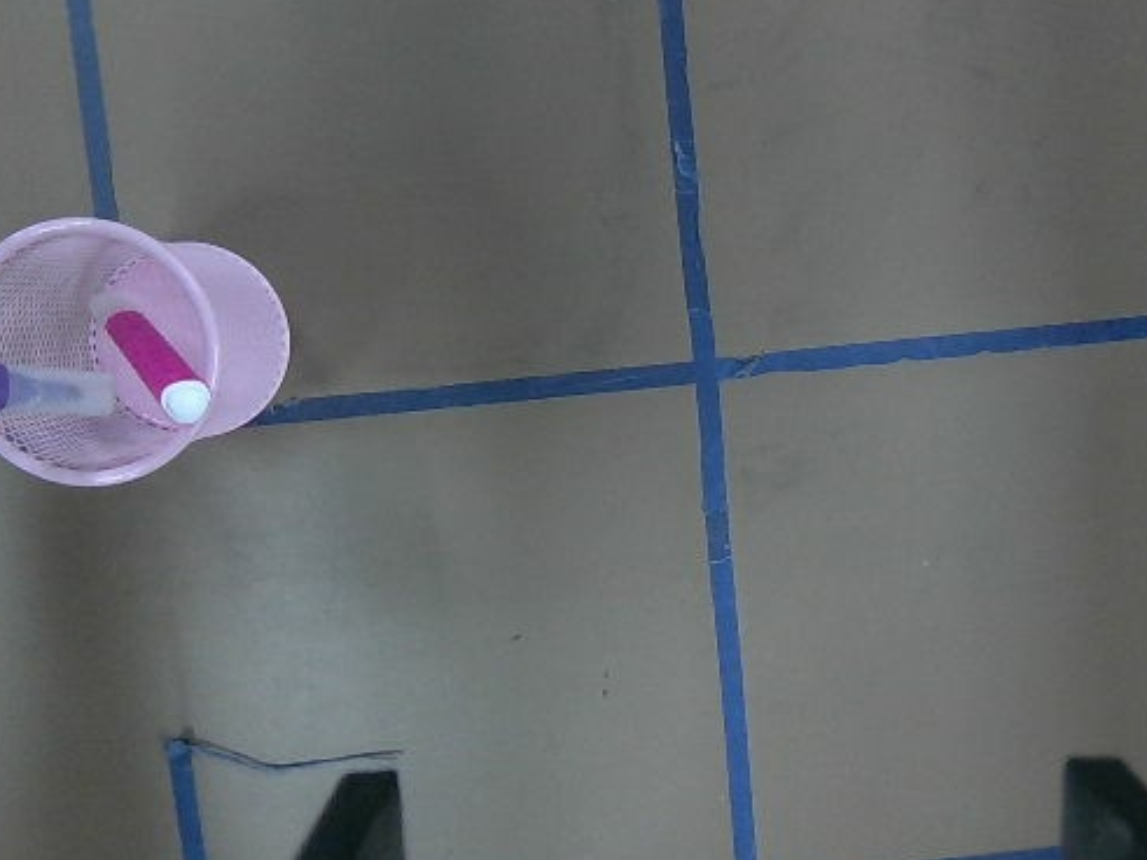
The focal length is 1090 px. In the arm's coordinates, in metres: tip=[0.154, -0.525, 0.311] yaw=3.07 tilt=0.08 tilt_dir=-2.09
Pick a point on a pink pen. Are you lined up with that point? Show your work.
Pink pen: at (181, 391)
Where the gripper would land: (650, 500)
Gap right in the picture ≈ -0.155 m
Gap up in the picture ≈ 0.055 m
Picture right, in the arm's axes = (cos(yaw), sin(yaw)) = (cos(3.07), sin(3.07)) = (-0.997, 0.072)
Picture up, in the arm's axes = (-sin(yaw), cos(yaw)) = (-0.072, -0.997)
Move = gap right * picture right + gap up * picture up = -0.155 * (-0.997, 0.072) + 0.055 * (-0.072, -0.997) = (0.151, -0.066) m
New position = tip + move = (0.154, -0.525) + (0.151, -0.066) = (0.305, -0.591) m
Distance to move = sqrt(0.151^2 + (-0.066)^2) = 0.165 m
Lined up (within 0.02 m)? 0.165 >= 0.02, so no
